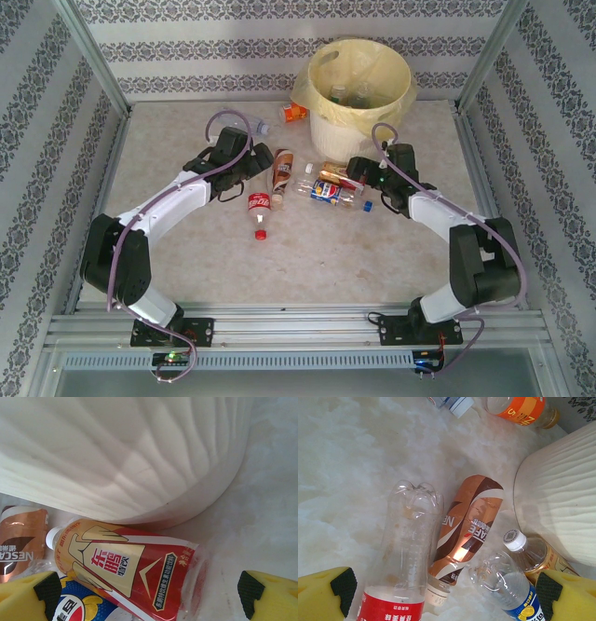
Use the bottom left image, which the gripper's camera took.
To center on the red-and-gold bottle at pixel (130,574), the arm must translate left.
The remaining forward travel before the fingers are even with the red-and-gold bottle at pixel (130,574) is 3.2 cm.
